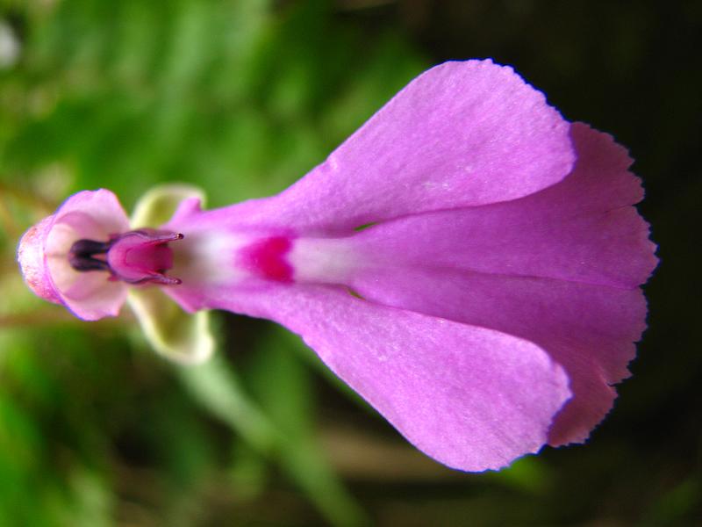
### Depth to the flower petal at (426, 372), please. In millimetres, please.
51

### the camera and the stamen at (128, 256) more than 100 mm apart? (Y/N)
N.

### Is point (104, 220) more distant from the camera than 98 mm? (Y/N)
N.

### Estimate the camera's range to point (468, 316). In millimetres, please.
52

